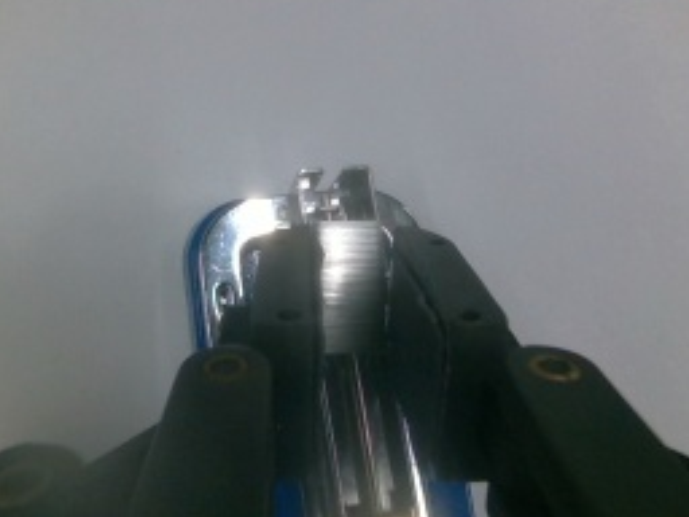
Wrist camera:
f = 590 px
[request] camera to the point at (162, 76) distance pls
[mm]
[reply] 152 mm
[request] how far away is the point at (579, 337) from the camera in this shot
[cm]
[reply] 16.0 cm
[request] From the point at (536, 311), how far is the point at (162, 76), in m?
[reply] 0.118 m
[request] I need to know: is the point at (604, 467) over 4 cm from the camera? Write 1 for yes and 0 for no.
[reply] 1
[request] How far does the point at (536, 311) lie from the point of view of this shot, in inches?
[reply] 6.3 in
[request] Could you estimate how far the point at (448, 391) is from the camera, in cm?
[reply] 7.4 cm
